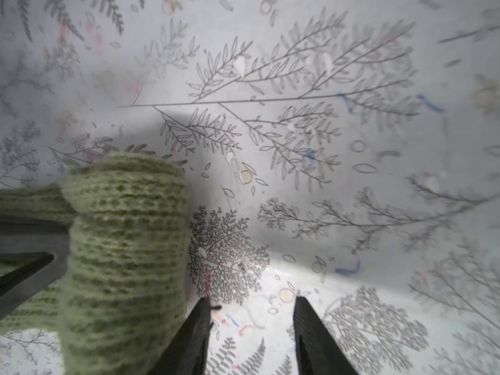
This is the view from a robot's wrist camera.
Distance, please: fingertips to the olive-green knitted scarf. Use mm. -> Estimated at 61 millimetres.
